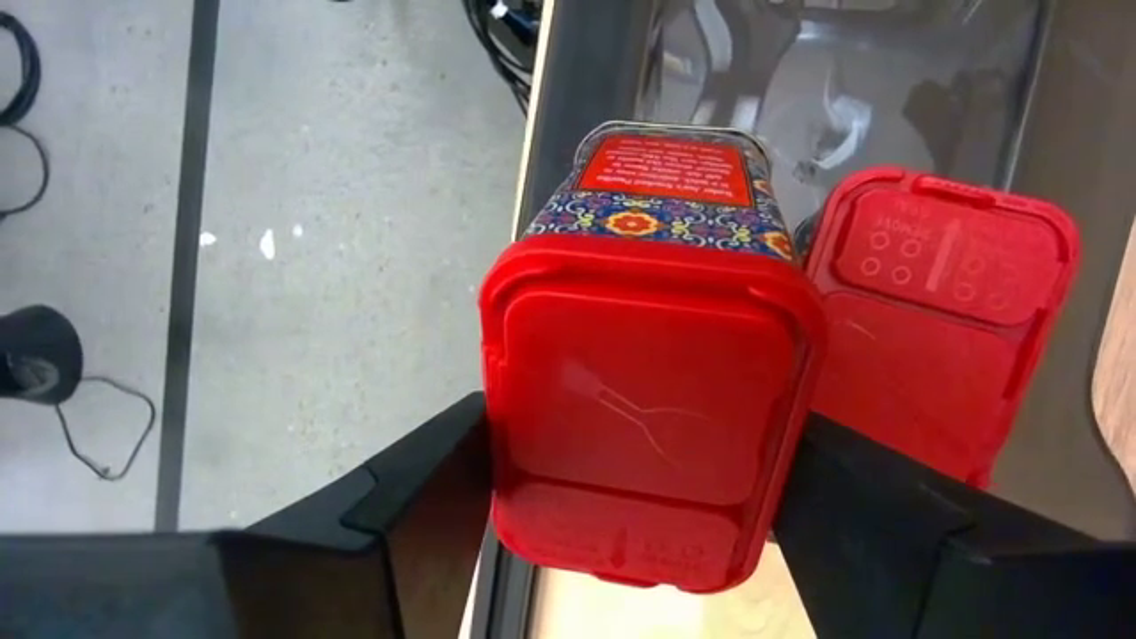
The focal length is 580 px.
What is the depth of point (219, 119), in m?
1.27
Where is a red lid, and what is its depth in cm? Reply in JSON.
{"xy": [652, 347], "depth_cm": 7.6}
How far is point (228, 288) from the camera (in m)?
1.29
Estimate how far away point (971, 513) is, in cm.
6.1
